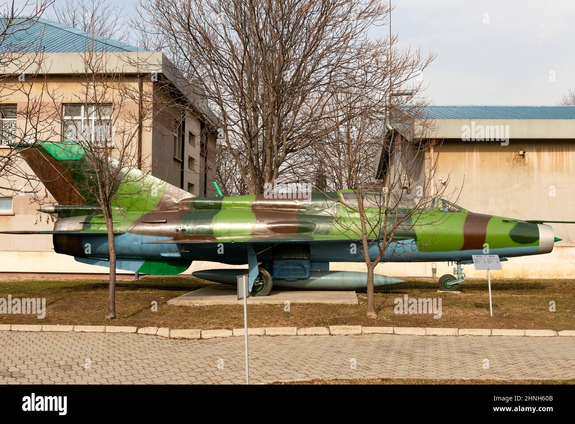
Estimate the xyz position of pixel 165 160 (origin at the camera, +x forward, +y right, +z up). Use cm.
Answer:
(2417, -608, 256)

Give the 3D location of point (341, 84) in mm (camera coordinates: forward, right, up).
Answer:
(18703, 2092, 4917)

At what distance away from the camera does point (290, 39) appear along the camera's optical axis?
1806 centimetres

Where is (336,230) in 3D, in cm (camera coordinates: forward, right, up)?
(1472, 148, -56)

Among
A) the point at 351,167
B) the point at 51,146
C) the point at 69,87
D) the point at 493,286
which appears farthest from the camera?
the point at 69,87

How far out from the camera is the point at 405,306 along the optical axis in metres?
12.9

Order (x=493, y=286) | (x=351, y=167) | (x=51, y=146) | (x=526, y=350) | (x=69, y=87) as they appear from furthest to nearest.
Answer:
1. (x=69, y=87)
2. (x=493, y=286)
3. (x=51, y=146)
4. (x=351, y=167)
5. (x=526, y=350)

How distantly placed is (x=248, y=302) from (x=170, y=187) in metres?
5.41

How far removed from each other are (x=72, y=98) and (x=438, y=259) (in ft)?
55.7

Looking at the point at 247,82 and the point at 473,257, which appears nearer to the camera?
the point at 473,257

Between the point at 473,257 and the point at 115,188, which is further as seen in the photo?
the point at 115,188

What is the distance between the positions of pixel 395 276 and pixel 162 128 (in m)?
12.5

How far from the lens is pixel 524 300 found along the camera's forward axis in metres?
13.8

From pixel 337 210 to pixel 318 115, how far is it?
539 centimetres

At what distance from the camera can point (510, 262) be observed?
2144 centimetres

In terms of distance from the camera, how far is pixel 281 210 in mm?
15492

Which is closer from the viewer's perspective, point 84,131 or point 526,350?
point 526,350

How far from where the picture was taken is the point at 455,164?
76.7 ft

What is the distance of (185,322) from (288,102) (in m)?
10.6

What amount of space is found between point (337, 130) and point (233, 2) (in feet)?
19.9

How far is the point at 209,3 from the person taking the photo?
59.2 feet

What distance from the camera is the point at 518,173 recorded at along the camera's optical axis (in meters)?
23.2

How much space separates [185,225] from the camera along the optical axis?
1542cm
